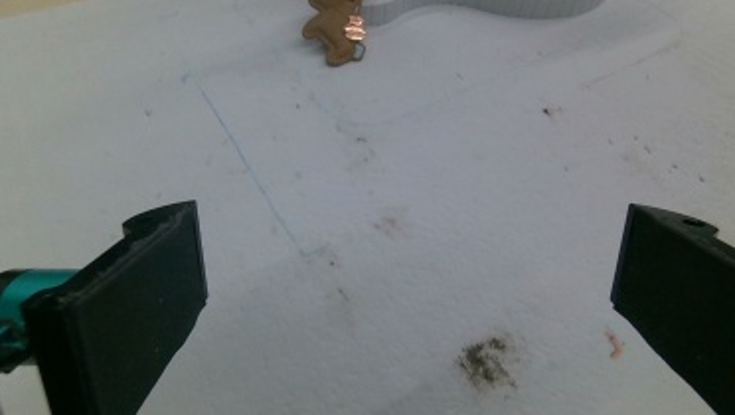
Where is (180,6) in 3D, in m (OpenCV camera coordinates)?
(-0.132, -0.142, 0.295)

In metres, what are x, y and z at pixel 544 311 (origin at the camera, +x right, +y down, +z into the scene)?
(0.076, 0.044, 0.184)

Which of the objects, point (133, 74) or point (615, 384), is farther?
point (133, 74)

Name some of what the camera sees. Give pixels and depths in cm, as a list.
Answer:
- copper gingerbread-shaped charm [336,26]: 26.9 cm

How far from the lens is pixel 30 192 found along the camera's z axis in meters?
0.20

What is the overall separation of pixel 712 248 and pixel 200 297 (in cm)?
9.7

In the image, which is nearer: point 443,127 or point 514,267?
point 514,267

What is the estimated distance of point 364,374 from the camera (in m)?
0.17

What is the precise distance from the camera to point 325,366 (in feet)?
0.55

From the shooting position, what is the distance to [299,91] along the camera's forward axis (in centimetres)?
25.2

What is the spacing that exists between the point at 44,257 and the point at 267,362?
110 mm

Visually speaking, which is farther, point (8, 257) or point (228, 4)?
point (228, 4)

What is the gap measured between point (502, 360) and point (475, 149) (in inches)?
4.42

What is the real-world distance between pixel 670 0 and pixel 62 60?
1.473 ft

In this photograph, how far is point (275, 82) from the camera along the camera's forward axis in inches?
10.09

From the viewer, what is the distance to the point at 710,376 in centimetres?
7.4

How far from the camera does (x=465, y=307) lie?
0.18 m

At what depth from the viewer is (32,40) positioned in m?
0.27
